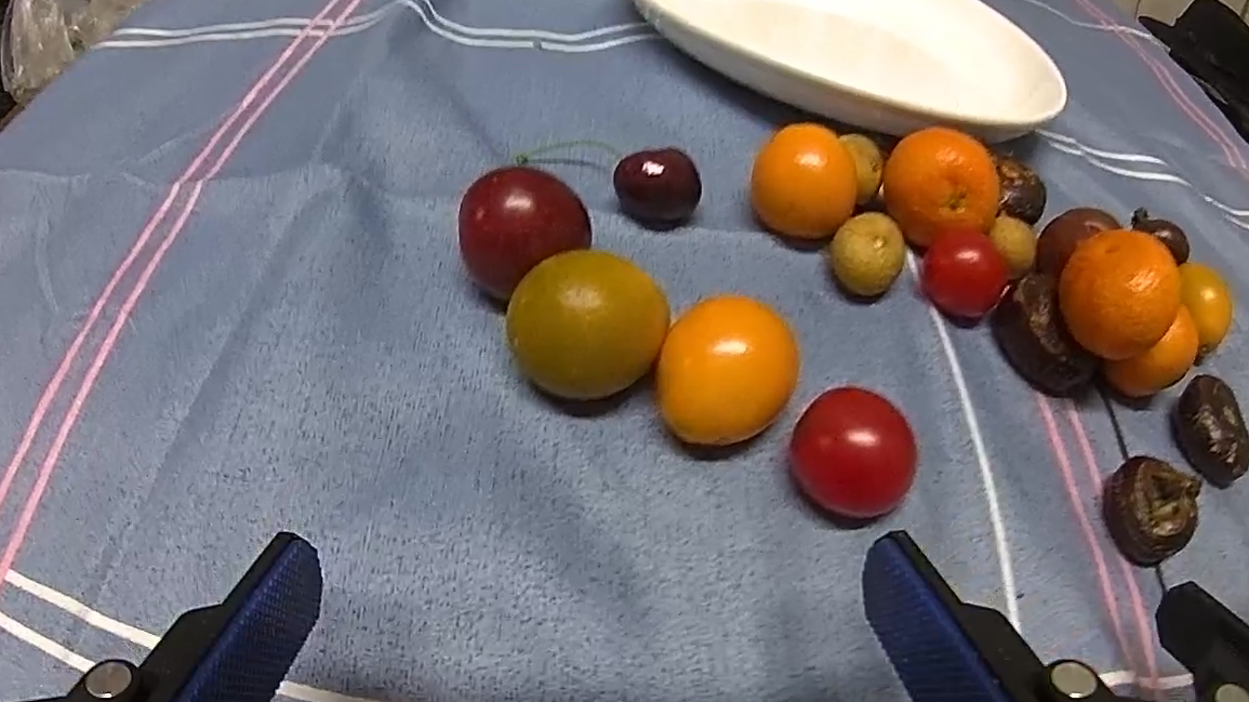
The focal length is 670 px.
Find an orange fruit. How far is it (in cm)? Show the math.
Position in the image: (727, 359)
Opposite edges: (727, 296), (727, 445)
Size in pixels = 445 - 296 = 149 px
Physical size: about 3.6 cm
Depth = focal length * physical size / size in pixels = 670 * 3.6 / 149 = 16.2 cm
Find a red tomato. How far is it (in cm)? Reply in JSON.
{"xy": [853, 447], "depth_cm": 14.3}
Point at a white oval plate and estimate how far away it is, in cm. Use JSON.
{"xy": [841, 31], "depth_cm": 33.3}
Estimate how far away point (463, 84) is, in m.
0.271
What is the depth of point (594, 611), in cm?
13.8
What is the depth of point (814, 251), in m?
0.217
